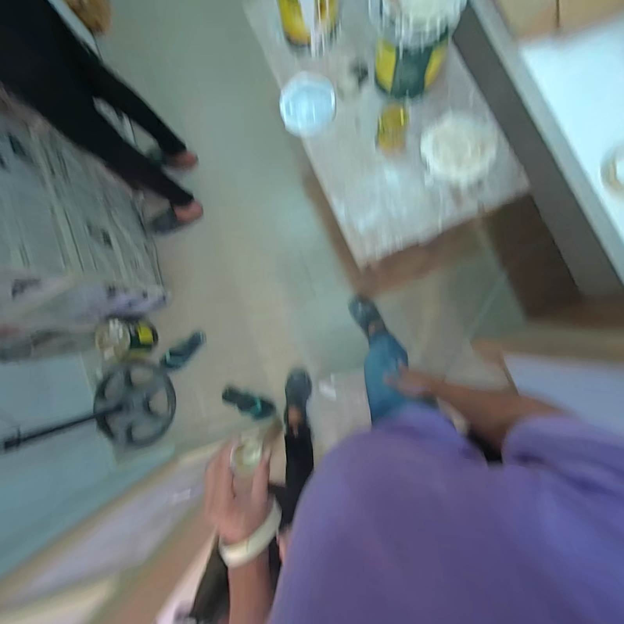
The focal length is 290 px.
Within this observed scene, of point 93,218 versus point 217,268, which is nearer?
point 93,218

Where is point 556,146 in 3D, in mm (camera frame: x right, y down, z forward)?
(504, -342, 589)

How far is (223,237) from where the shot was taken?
1.54 m

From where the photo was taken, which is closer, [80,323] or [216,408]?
[80,323]

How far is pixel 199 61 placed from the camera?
1567mm

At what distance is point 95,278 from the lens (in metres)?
1.03

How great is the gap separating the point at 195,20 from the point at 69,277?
1.74m

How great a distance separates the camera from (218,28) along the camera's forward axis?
162.7 centimetres

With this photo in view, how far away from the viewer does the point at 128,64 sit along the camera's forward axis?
1.46 m

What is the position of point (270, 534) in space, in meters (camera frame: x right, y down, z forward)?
(-0.056, 0.301, 0.386)

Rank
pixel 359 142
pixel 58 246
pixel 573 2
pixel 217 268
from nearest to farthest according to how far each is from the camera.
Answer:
pixel 573 2 < pixel 359 142 < pixel 58 246 < pixel 217 268

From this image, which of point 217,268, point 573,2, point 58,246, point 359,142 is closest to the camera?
point 573,2

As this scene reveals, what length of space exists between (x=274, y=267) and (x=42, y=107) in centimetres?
97.8

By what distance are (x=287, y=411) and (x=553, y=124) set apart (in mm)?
1263

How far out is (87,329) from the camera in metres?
1.24

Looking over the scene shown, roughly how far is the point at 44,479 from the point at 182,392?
0.57 m

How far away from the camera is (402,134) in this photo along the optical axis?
0.72m

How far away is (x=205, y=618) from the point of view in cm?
64.9

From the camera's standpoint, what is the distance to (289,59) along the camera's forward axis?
822 mm

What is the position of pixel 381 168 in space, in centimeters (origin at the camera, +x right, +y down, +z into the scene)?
(18.8, -38.9, 77.3)

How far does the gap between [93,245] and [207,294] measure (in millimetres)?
534

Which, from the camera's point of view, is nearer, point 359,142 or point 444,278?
point 359,142

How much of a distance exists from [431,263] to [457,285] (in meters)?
0.17
